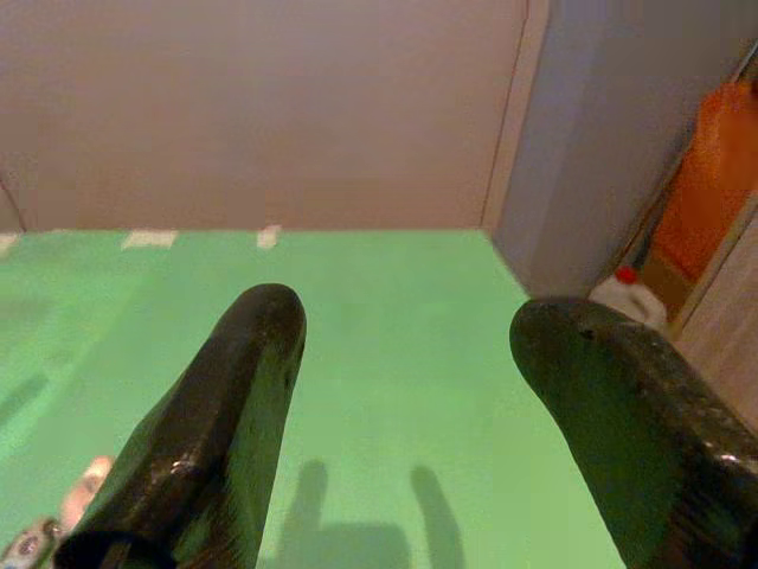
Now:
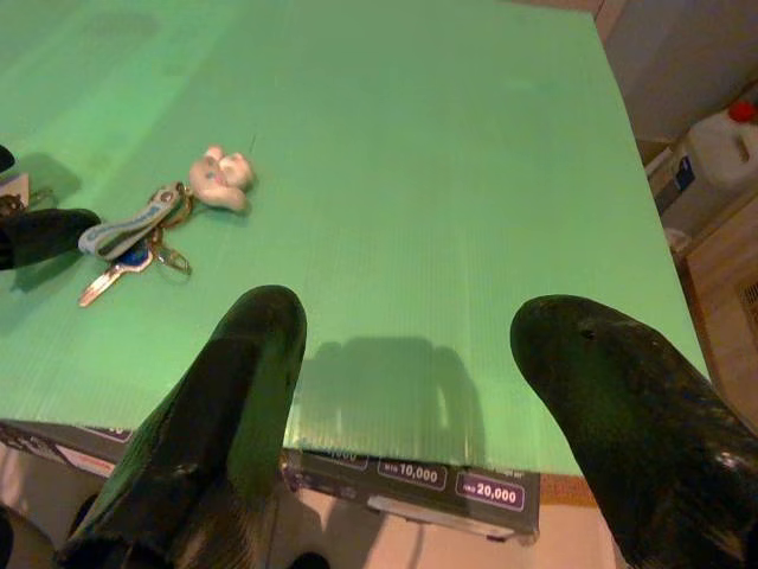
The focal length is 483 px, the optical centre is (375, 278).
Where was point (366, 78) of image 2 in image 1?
hidden
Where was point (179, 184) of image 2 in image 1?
[49, 521]
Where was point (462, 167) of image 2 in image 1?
[391, 414]
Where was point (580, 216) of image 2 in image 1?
[527, 446]
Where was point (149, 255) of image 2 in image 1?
out of view
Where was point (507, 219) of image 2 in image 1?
[451, 470]
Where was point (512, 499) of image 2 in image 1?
out of view
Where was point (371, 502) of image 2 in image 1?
out of view
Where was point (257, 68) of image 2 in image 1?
[159, 338]
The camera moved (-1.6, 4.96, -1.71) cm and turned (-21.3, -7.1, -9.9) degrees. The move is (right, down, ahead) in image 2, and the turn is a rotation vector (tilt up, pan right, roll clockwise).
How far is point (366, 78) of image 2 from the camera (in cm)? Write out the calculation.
Match in image 1: hidden, so can't triangulate
Estimated depth ≈ 37.5 cm
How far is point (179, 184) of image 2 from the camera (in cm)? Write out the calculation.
Match in image 1: (49, 521)
Lens distortion: small
With the camera's turn undone = (49, 521) rotated by (21.3, 7.1, 9.9) degrees = (135, 271)
Disparity in y = 271 − 184 = 87 px
Pixels from centre = 271 − 278 = -7 px
Depth = (focal length × move down − pixels from centre × move ahead) / disparity = (483 × 4.96 − (-7) × (-1.71)) / 87 = (2395.68 − 11.97) / 87 = 2383.71 / 87 = 27.4 cm
